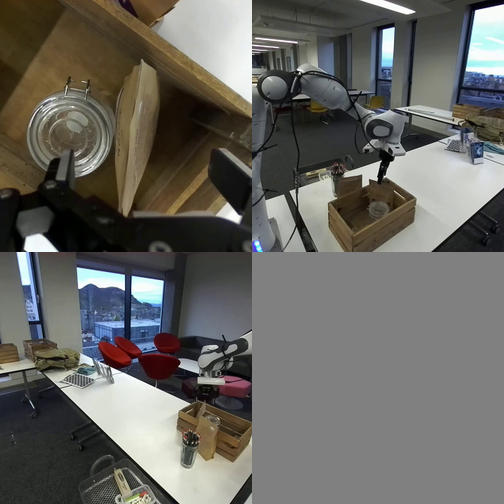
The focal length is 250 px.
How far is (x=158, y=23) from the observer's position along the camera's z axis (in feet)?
1.144

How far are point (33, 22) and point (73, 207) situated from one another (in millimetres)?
313

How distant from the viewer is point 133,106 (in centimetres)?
18.0

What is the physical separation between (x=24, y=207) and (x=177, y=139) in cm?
30.1

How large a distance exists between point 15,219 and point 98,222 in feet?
0.106

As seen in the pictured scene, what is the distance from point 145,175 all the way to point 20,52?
258 mm

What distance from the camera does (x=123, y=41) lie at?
0.301m

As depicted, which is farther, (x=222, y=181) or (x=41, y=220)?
(x=222, y=181)

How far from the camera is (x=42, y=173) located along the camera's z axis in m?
0.330

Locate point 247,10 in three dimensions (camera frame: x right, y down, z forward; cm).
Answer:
(15.9, -15.4, 35.6)

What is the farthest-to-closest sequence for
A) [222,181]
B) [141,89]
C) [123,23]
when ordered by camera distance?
[123,23] → [141,89] → [222,181]

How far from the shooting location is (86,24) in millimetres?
334

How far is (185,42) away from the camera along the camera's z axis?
357mm

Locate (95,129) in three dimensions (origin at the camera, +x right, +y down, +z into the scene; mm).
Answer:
(-33, 4, 264)

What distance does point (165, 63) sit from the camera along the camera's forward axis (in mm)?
253

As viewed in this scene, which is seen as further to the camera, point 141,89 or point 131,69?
point 131,69

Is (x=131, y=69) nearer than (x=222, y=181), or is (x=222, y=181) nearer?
(x=222, y=181)

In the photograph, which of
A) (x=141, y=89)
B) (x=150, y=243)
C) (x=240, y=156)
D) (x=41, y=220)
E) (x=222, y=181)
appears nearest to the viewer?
(x=150, y=243)

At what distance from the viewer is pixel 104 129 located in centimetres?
26.6

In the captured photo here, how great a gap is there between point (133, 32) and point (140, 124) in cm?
8.4

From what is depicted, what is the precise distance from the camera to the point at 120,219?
8.6 cm

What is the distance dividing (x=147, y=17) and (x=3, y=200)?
0.698 feet

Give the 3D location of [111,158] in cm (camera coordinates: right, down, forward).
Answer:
(-2.2, 4.9, 37.3)
